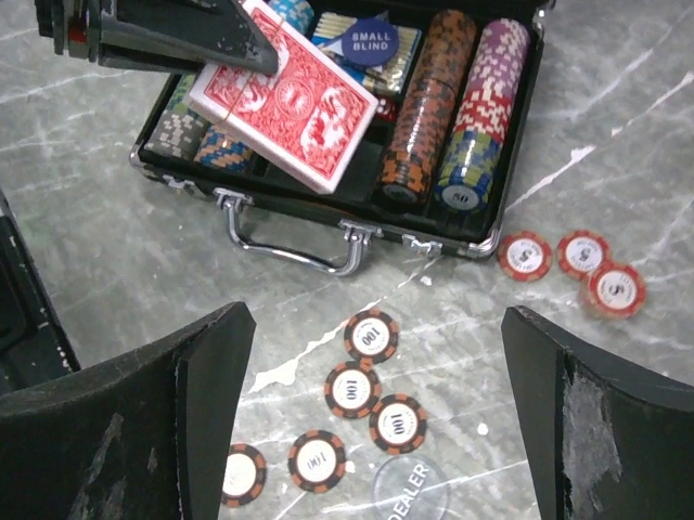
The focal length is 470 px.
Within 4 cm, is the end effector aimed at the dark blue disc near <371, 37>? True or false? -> false
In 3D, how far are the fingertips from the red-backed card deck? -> 15 cm
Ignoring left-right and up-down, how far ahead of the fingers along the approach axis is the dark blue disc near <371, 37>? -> 30 cm
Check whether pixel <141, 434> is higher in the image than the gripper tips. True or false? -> false
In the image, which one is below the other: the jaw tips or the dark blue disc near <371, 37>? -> the jaw tips
